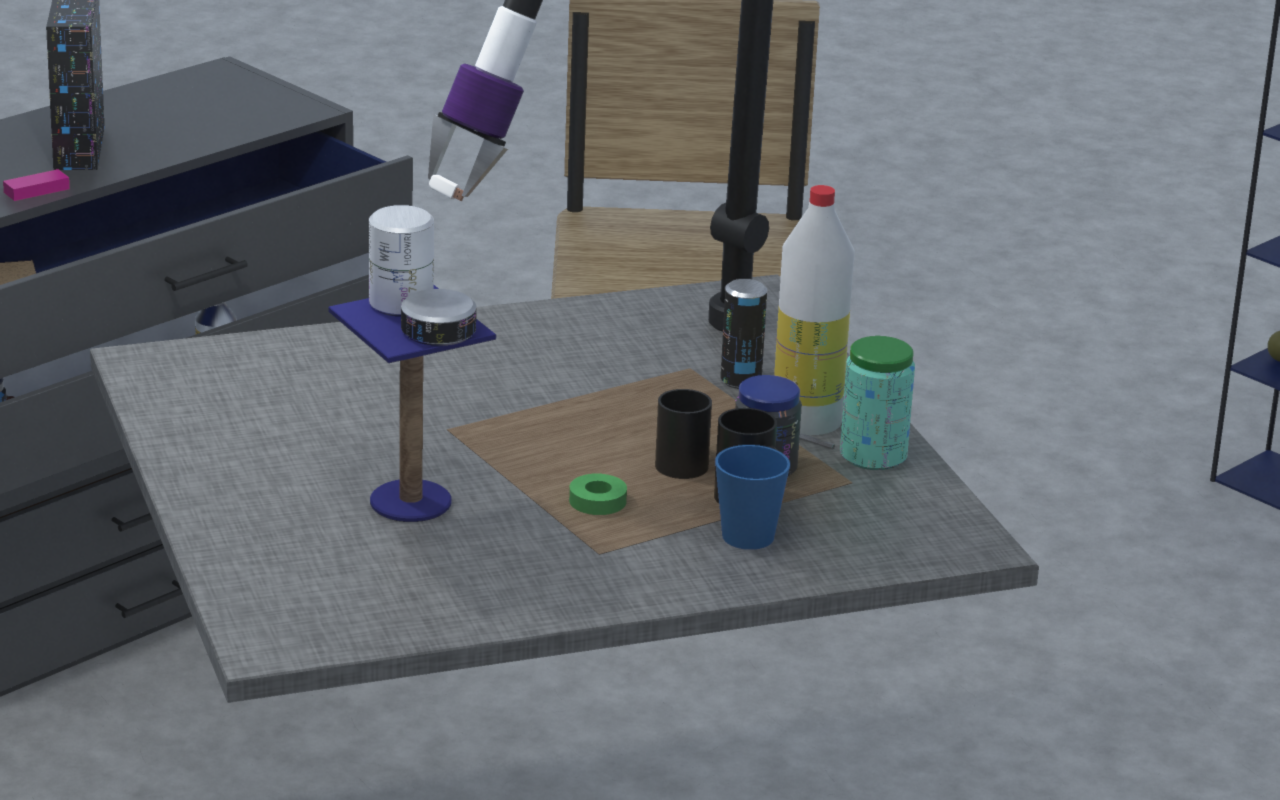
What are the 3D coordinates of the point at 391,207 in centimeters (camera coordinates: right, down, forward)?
(-28.5, -22.0, 354.8)

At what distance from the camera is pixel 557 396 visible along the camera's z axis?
153.95 inches

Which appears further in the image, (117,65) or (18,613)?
(117,65)

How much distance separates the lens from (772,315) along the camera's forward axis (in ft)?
13.62

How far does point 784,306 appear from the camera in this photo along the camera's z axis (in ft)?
12.43

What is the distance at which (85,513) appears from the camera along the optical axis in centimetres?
473.1

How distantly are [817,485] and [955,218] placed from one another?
2916 millimetres

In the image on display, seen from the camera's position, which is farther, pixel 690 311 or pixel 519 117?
pixel 519 117

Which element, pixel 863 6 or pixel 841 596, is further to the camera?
pixel 863 6

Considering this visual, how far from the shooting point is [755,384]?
3715mm

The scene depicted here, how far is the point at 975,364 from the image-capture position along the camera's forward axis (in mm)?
5931

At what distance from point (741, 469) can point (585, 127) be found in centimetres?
178.9

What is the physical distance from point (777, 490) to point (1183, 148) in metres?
3.65

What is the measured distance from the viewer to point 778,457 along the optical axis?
141.14 inches

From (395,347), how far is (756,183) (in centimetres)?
72.9

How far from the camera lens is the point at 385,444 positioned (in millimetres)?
3776

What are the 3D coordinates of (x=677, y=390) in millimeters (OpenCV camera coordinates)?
(45, -11, 3738)
